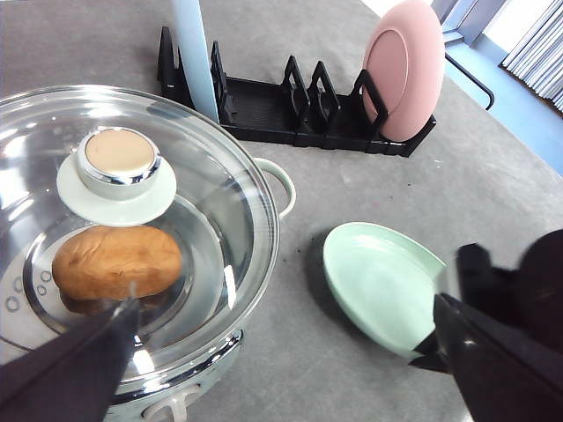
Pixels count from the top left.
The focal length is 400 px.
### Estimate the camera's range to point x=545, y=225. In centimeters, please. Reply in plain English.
I'd estimate 68.9 cm.

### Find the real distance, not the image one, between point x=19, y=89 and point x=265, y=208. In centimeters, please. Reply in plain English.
~36.8 cm

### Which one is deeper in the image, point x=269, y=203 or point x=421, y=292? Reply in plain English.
Point x=421, y=292 is further away.

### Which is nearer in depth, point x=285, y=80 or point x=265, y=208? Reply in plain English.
Point x=265, y=208 is in front.

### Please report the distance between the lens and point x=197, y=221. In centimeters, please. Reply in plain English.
I'd say 41.5 cm.

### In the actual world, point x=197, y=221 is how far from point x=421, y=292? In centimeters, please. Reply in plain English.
Straight line: 29.3 cm.

